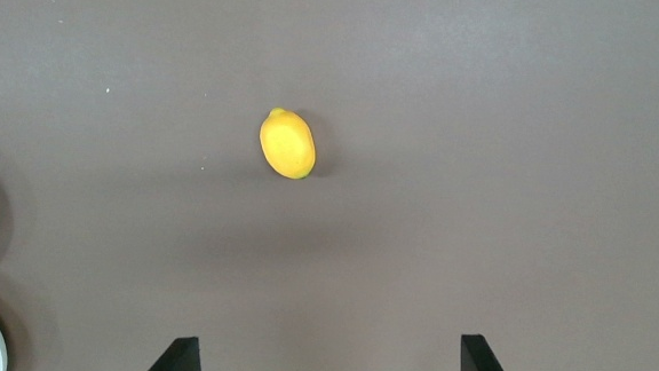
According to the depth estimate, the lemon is 531 mm from the camera.
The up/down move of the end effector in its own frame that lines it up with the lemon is 66 mm up.
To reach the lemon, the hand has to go left.
